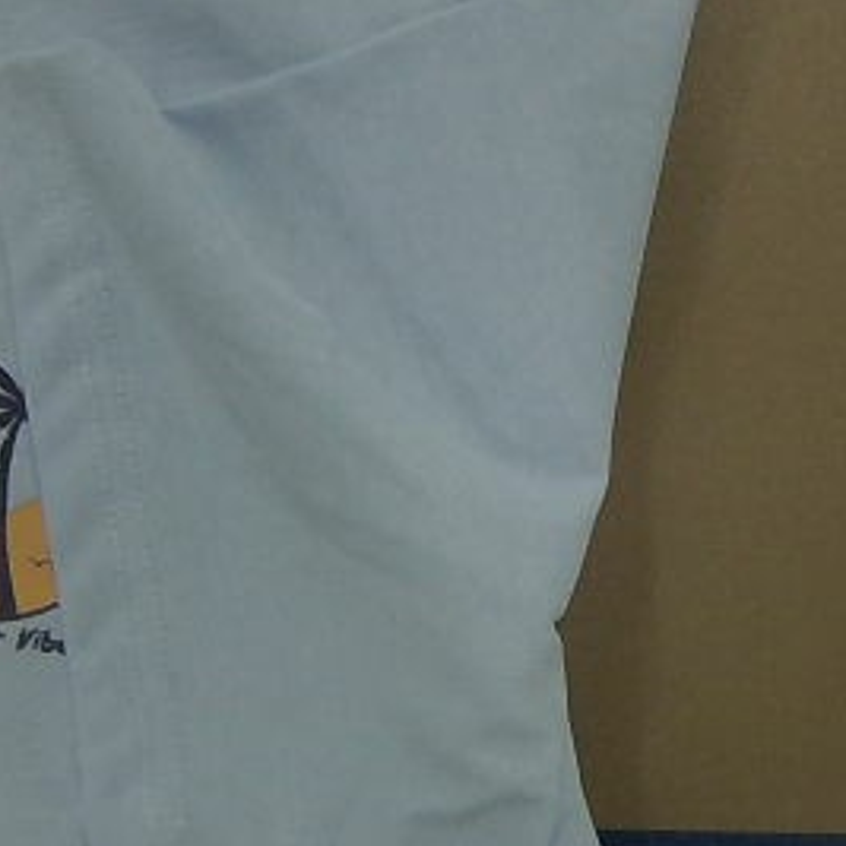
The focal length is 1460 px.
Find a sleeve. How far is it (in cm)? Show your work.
Position in the image: (327, 293)
Endpoints: (17, 324), (616, 385)
Span in pixels = √((616 - 17)² + (385 - 324)²) = 602 px
Physical span ≈ 13.3 cm
Depth = focal length · physical span / span in pixels = 1460 · 13.3 / 602 = 32.3 cm
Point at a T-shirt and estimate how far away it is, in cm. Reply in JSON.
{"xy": [131, 112], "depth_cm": 32.5}
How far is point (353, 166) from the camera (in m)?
0.327
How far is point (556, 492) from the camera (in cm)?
32.5
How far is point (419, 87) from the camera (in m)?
0.327
